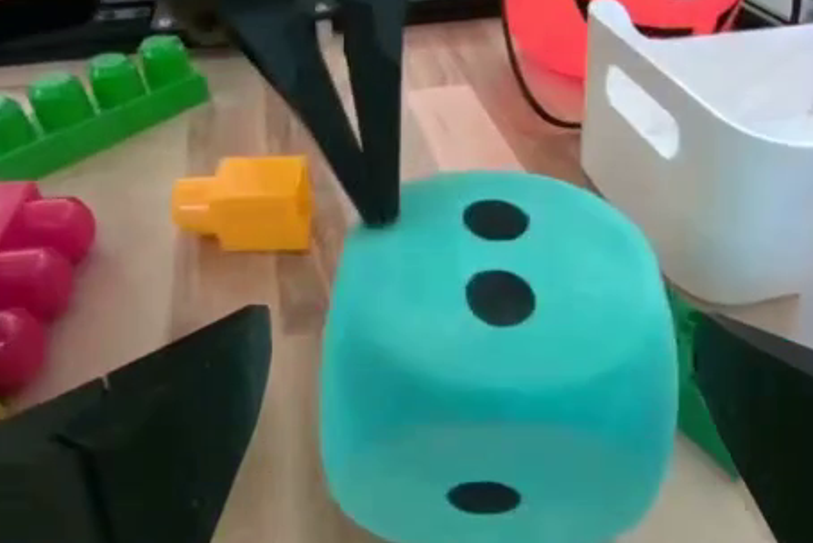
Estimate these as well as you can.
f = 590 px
<question>If the photo is cropped starting at the lower edge, would the teal die at pixel <498, 353> be removed before the green brick at pixel <22, 144>?</question>
<answer>yes</answer>
<question>If the image were flipped so that left becomes right, which side of the green brick at pixel <22, 144> would the teal die at pixel <498, 353> be on, right or left?</question>
<answer>left</answer>
<question>Leave the leftmost of the two items and take the other. Which one gets taken, the green brick at pixel <22, 144> or the teal die at pixel <498, 353>?</question>
<answer>the teal die</answer>
<question>If a point cloud filter discards everything beyond a cutoff distance, which of the green brick at pixel <22, 144> or the teal die at pixel <498, 353> could survive while the other is cut?</question>
<answer>the teal die</answer>
<question>Suppose a person claims the green brick at pixel <22, 144> is farther from the lens than the teal die at pixel <498, 353>. Is that person right or wrong?</question>
<answer>right</answer>
